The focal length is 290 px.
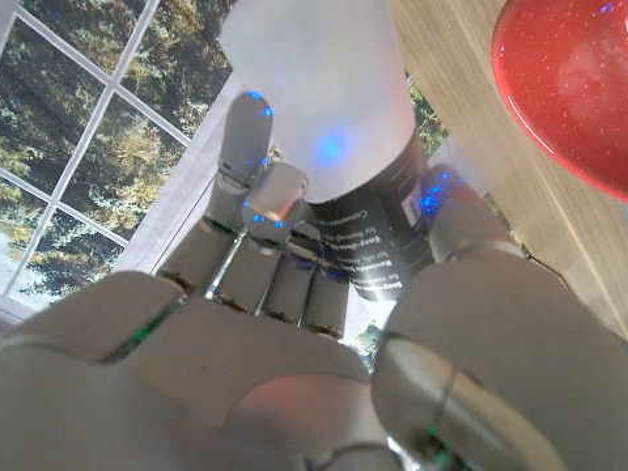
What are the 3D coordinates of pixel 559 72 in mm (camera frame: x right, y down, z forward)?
(166, -102, 210)

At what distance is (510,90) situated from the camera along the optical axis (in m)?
0.22

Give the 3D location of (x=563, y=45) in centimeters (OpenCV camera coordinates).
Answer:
(16.0, -11.3, 20.2)

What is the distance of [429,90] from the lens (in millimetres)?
456

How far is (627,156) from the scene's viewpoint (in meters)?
0.21

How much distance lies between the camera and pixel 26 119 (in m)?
0.39

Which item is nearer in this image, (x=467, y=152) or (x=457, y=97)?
(x=457, y=97)

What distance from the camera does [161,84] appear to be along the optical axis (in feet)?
1.33

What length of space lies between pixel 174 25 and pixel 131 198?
0.24 metres

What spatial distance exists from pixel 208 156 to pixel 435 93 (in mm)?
353

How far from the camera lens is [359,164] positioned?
100 mm

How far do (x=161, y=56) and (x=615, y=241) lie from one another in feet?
2.02

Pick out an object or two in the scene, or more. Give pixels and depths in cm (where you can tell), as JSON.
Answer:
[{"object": "cruet", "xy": [327, 90]}, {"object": "bowl", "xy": [610, 90], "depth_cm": 20.7}]

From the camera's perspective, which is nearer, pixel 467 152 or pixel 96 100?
pixel 96 100

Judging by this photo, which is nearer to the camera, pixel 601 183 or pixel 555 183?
pixel 601 183

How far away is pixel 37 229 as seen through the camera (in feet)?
1.47

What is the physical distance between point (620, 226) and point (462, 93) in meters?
0.22

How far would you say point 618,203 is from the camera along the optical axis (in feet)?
1.04
